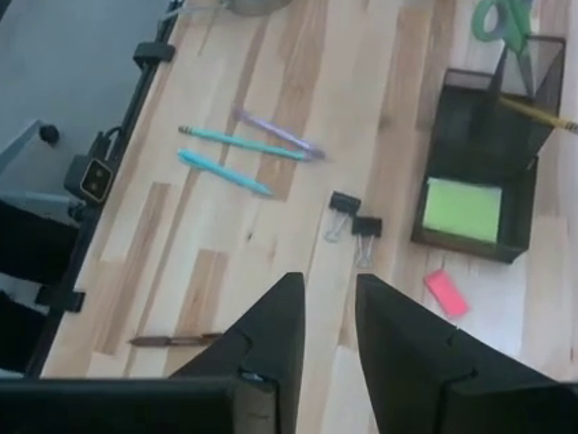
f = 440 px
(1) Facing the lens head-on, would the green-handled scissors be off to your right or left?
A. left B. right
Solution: A
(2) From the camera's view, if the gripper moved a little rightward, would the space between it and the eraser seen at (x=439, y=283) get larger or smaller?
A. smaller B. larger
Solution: A
